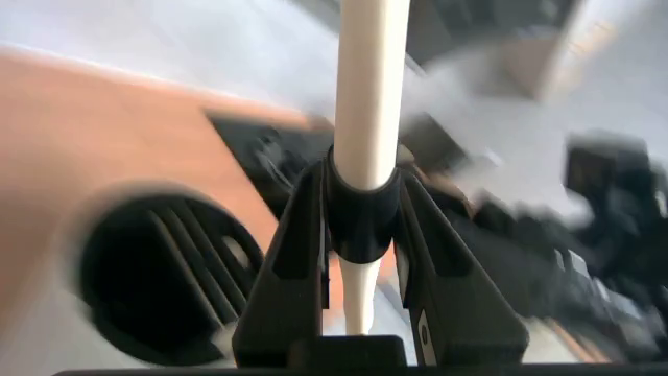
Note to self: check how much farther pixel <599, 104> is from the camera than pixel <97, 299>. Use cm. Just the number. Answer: 153.3
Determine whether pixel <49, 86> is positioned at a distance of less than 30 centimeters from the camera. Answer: No.
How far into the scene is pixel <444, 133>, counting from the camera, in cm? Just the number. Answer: 173.3
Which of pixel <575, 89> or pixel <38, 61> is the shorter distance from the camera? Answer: pixel <38, 61>
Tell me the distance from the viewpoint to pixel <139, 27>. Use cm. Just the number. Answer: 60.5
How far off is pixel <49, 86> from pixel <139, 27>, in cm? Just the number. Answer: 20.3
